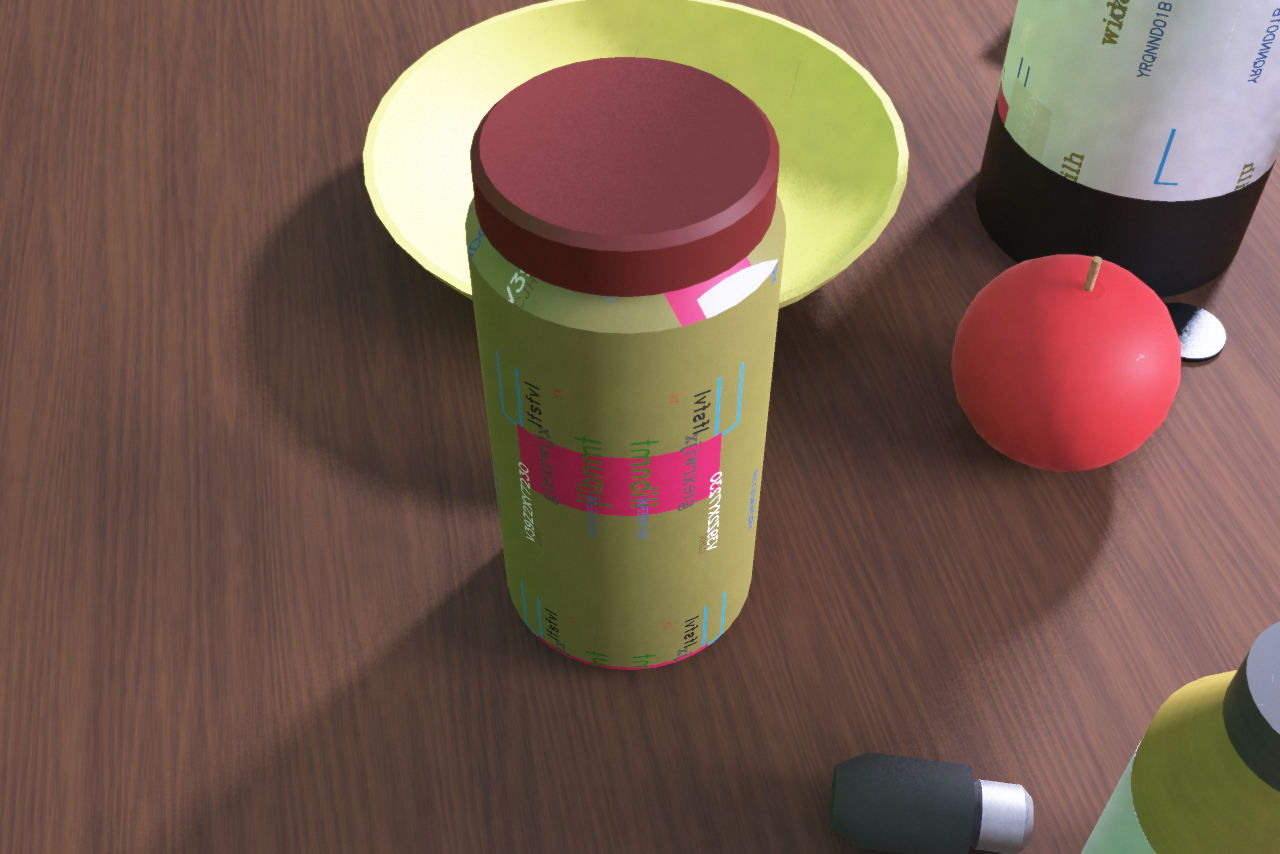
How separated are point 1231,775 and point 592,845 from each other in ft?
0.477

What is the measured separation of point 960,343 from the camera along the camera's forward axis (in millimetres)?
388

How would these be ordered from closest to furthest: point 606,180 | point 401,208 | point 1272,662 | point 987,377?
1. point 1272,662
2. point 606,180
3. point 987,377
4. point 401,208

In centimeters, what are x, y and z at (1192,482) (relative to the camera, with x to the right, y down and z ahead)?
(15.7, 1.6, 39.9)

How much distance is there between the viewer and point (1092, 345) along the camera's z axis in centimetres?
36.2

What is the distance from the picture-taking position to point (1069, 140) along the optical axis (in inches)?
16.47

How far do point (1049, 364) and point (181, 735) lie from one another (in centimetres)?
23.8

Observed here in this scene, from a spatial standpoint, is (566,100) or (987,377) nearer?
(566,100)

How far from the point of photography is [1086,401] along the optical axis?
36.4 cm

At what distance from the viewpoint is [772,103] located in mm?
494

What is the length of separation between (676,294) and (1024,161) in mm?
215

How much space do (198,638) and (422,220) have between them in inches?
5.99

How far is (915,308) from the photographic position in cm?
44.7

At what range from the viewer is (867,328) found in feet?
1.446

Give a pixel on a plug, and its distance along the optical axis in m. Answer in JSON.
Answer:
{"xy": [926, 807], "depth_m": 0.312}

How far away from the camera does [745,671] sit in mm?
358

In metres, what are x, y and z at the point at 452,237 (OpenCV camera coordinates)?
(-0.060, -0.061, 0.451)

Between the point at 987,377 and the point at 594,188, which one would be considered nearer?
the point at 594,188
